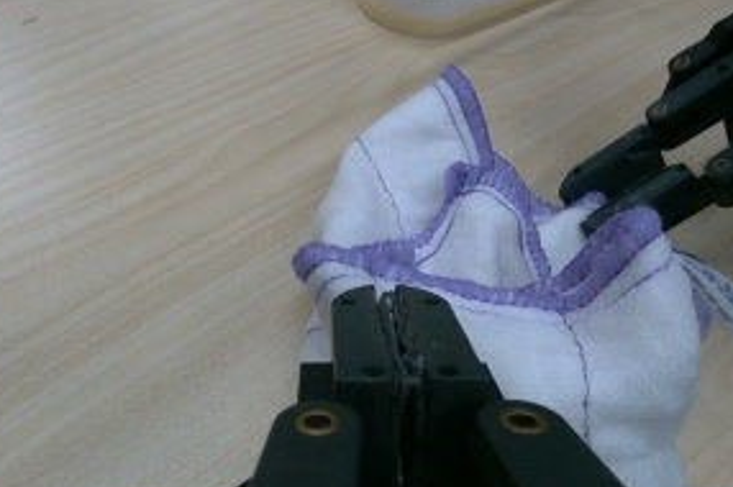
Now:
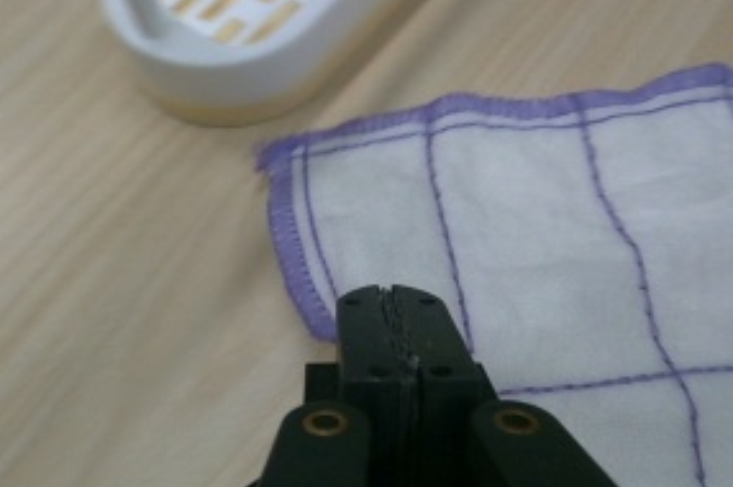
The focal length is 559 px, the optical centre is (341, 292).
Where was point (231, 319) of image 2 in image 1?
[390, 100]
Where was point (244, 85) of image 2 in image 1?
[424, 9]
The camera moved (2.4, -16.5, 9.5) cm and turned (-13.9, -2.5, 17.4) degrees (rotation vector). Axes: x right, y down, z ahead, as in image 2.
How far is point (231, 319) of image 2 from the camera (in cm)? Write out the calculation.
Match in image 1: (390, 100)
Lens distortion: small
With the camera's turn undone = (390, 100) rotated by (13.9, 2.5, -17.4) degrees = (332, -79)
Parallax in y = -79 - 319 = -398 px
Pixels from centre = -79 - 292 = -371 px
Depth = (focal length * move down - pixels from centre * move ahead) / parallax = (559 * (-16.5) - (-371) * 9.5) / (-398) = (-9223.5 - (-3524.5)) / (-398) = -5699 / (-398) = 14.3 cm
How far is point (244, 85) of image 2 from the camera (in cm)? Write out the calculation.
Match in image 1: (424, 9)
Lens distortion: small
With the camera's turn undone = (424, 9) rotated by (13.9, 2.5, -17.4) degrees = (338, -209)
Parallax in y = -209 - 85 = -294 px
Pixels from centre = -209 - 292 = -501 px
Depth = (focal length * move down - pixels from centre * move ahead) / parallax = (559 * (-16.5) - (-501) * 9.5) / (-294) = (-9223.5 - (-4759.5)) / (-294) = -4464 / (-294) = 15.2 cm
